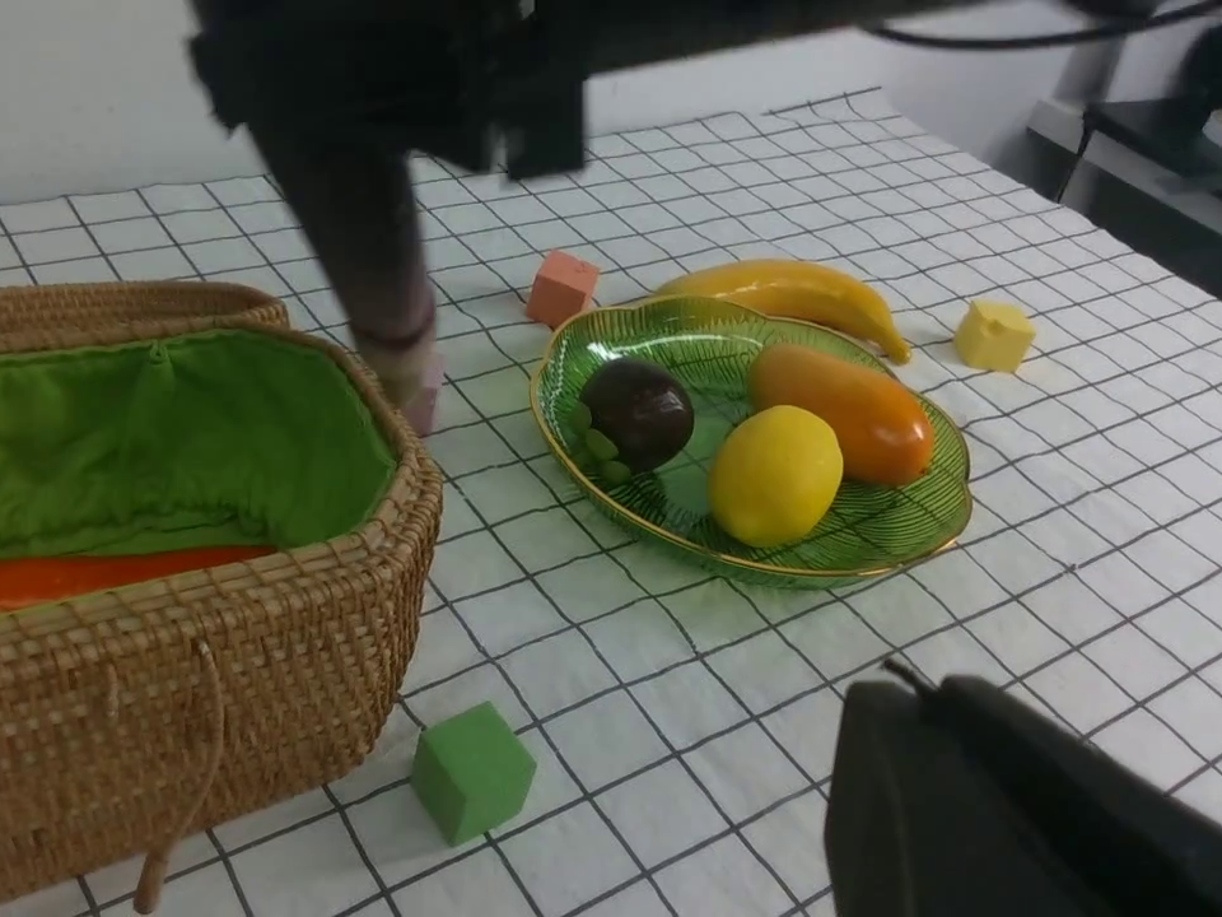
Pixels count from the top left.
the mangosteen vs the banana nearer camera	The mangosteen
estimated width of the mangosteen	0.062 meters
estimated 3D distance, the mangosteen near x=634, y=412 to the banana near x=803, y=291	0.225 meters
